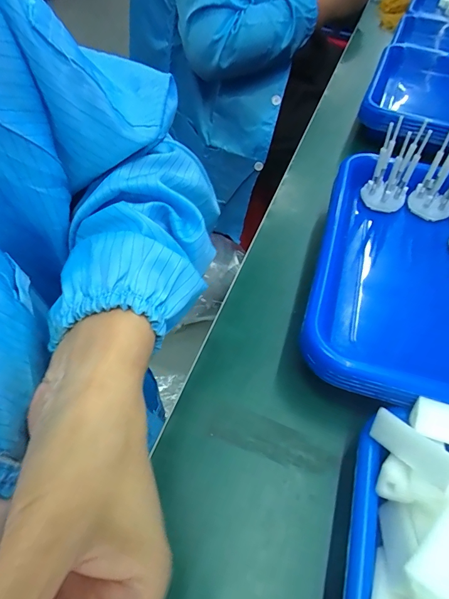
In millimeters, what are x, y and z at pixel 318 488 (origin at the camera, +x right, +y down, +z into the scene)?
(55, 112, 225)

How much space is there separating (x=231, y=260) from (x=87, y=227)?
2.584 ft

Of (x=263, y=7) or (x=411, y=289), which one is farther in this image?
(x=263, y=7)

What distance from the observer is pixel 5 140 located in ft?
0.60

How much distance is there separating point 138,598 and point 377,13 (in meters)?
1.12

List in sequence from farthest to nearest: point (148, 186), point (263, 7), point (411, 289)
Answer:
point (263, 7) → point (411, 289) → point (148, 186)

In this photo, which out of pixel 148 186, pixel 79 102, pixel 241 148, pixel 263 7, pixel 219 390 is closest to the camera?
pixel 79 102

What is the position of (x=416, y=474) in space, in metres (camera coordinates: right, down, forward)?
(0.096, 0.088, 0.191)

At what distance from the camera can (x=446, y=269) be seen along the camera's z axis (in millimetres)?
311

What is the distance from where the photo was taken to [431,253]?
0.33 meters

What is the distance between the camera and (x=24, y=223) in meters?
0.22

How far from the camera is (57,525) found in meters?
0.12

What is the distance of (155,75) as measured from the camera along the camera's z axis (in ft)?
0.85

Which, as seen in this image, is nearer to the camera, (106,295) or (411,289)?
(106,295)

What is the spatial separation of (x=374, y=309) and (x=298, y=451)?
11.9 centimetres

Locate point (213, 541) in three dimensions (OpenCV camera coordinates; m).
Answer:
(-0.006, 0.133, 0.209)

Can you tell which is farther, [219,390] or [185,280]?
[219,390]

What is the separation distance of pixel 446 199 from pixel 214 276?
72.0cm

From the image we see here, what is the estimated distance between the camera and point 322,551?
0.20m

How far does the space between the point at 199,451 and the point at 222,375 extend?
55 millimetres

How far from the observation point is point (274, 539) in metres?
0.21

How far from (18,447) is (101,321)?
0.206 ft

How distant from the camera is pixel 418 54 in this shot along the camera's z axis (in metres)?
0.56
